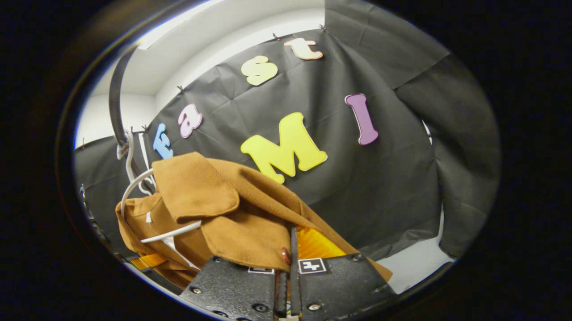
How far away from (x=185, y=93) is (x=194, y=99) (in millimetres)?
121

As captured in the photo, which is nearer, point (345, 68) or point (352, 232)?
point (345, 68)

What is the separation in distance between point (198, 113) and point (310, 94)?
616mm

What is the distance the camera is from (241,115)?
2.072 ft

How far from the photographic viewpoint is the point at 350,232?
0.70 meters

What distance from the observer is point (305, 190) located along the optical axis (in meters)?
0.64

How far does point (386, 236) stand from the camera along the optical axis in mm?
683

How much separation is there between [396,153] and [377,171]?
162 mm

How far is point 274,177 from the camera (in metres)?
0.64

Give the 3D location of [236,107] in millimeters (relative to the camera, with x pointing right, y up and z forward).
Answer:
(-254, 321, 633)

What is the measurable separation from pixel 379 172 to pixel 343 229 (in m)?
0.41

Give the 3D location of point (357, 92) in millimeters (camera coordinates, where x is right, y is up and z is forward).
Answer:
(355, 412, 574)

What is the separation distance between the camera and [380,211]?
661mm

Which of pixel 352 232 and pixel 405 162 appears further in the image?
pixel 352 232

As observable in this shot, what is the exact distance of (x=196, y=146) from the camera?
25.86 inches

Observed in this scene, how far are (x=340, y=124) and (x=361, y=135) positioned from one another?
0.386 feet

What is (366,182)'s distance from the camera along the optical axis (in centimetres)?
63.4

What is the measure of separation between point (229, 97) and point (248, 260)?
2.583 feet

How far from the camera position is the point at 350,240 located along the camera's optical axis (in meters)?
0.71

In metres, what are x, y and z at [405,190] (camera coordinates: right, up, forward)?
(0.700, -0.177, 0.615)
